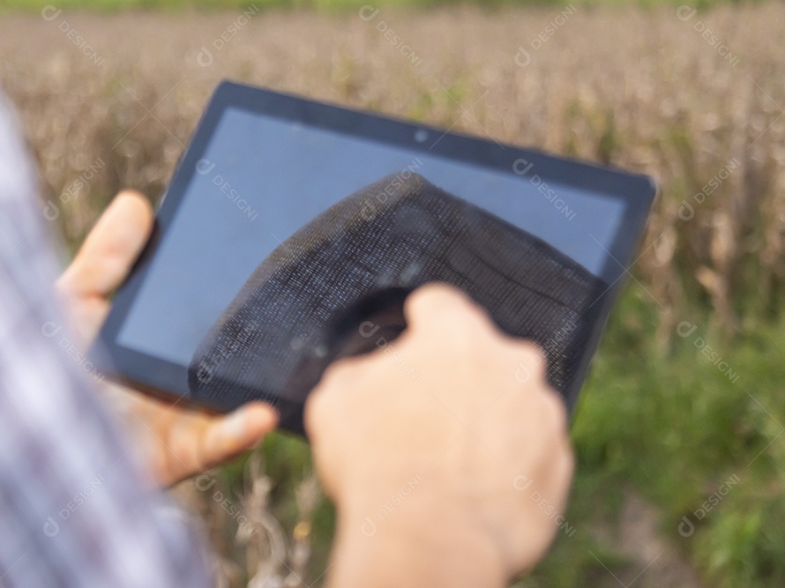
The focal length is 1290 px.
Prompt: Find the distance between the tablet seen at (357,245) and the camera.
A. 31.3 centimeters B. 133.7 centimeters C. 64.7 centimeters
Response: C.

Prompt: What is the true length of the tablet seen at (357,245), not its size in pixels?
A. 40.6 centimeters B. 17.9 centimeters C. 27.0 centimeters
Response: C.

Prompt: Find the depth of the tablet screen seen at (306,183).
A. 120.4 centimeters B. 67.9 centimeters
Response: B.

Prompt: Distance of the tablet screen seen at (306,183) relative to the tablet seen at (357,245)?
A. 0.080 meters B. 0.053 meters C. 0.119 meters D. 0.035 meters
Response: B.

